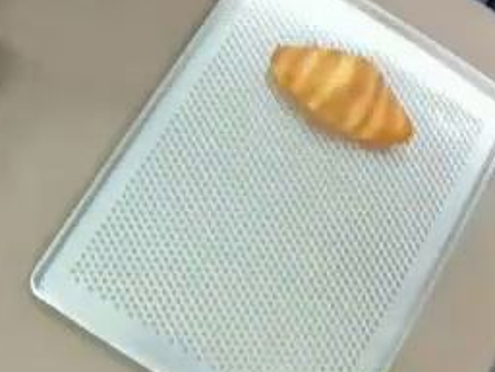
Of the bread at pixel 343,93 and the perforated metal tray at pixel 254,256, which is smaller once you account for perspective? The bread
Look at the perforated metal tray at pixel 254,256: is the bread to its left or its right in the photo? Right
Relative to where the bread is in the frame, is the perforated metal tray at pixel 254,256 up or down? Down
